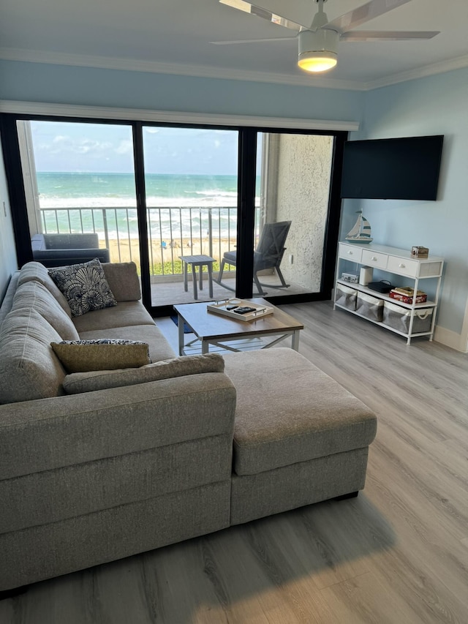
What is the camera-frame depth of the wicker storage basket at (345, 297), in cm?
467.6
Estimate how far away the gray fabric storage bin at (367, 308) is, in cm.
431.2
